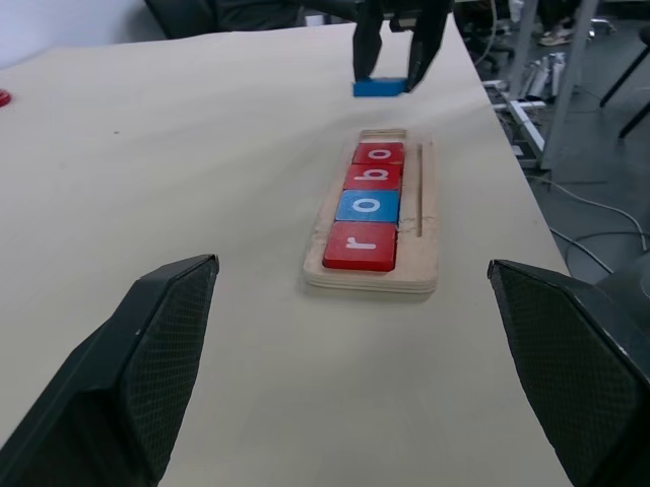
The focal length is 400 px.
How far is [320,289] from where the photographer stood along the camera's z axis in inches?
7.28

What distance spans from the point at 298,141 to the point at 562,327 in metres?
0.271

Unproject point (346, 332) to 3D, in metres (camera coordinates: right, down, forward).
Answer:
(0.009, 0.036, 0.164)

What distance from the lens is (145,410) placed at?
0.063m

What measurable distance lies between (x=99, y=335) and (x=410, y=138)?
26.0 cm

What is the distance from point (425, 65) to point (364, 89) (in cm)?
5.3

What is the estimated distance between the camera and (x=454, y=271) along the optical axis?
184 mm

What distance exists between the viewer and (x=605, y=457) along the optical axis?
0.061 metres

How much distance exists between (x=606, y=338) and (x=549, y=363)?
1.6 centimetres

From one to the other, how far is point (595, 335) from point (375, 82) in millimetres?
278

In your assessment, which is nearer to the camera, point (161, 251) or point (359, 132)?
point (161, 251)

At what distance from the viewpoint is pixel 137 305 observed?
0.224ft

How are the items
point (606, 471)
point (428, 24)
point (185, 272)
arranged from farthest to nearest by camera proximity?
point (428, 24), point (185, 272), point (606, 471)

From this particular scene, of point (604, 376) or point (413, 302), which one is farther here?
point (413, 302)

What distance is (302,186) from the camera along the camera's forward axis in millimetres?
261

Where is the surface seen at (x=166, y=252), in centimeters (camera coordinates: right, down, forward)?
(-8.9, 0.3, 22.2)

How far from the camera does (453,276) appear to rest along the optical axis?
181 millimetres

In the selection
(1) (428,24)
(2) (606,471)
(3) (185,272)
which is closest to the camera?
(2) (606,471)

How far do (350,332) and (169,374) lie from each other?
0.102 meters

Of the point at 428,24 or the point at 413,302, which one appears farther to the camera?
the point at 428,24

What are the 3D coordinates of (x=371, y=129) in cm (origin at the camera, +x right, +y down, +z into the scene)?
(3.6, -9.0, 30.6)

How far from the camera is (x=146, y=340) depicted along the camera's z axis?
0.206 ft

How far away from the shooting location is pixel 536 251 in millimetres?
188
